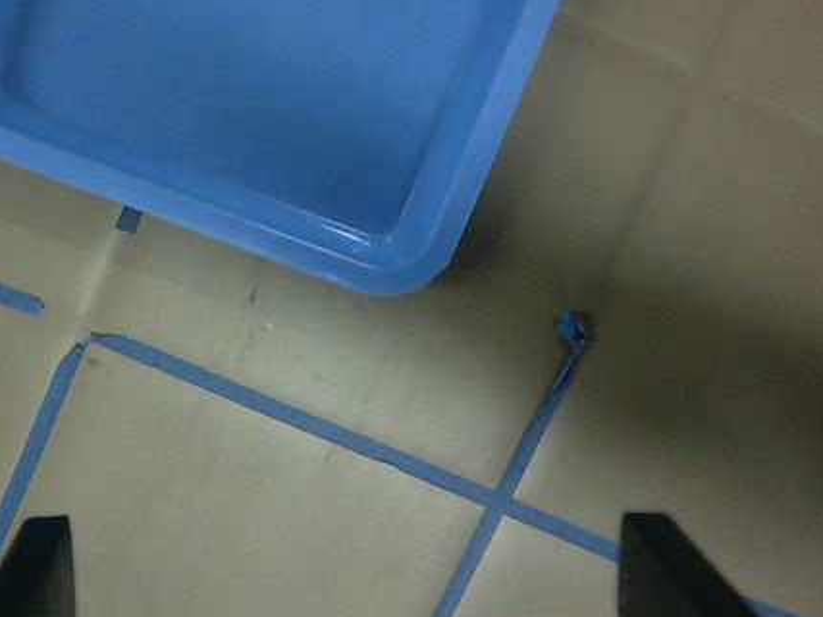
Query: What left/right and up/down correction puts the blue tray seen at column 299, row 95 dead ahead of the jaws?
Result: Left by 0.3cm; up by 8.1cm.
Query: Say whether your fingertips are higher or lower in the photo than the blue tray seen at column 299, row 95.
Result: Lower.
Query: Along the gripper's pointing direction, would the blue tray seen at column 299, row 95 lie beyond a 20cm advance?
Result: Yes.
